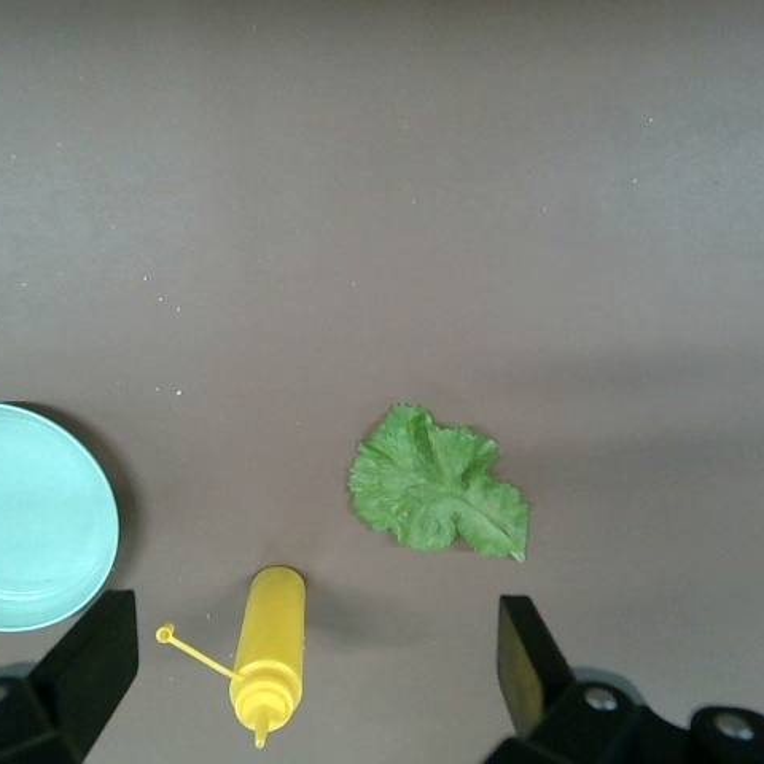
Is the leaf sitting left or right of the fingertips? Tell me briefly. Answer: Right, I think.
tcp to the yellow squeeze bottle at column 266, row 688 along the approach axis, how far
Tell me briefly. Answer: Estimated 21.2 cm.
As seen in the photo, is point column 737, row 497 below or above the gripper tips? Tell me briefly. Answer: Point column 737, row 497 appears above the gripper tips in the photo.
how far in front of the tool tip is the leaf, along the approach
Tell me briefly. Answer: About 34.4 cm along the axis.
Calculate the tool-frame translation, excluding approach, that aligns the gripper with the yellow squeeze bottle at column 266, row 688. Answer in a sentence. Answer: Go 5.0 cm to the left and 16.1 cm down.
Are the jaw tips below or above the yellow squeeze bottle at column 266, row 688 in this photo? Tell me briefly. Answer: In the photo, the jaw tips are above the yellow squeeze bottle at column 266, row 688.
